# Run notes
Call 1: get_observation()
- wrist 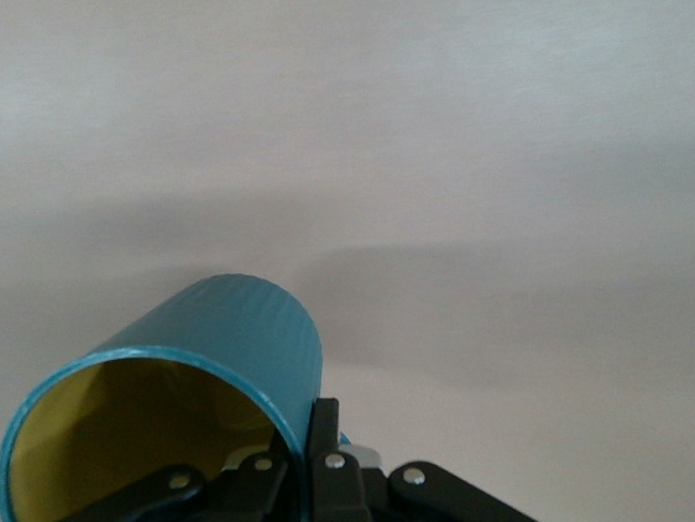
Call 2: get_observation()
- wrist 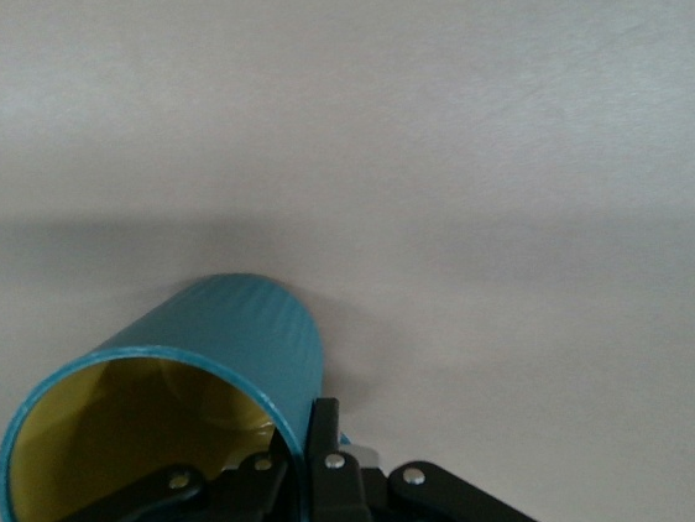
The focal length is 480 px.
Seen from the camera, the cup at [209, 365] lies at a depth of 117 mm.
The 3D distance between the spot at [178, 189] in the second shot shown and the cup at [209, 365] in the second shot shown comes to 104 mm.
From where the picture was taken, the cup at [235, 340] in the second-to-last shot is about 134 mm away.
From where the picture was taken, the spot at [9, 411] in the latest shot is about 221 mm away.
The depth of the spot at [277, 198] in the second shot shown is 197 mm.
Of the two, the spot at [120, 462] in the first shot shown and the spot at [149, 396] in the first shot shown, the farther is the spot at [149, 396] in the first shot shown.
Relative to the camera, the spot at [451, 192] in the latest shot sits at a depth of 198 mm.
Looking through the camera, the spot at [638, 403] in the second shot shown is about 213 mm away.
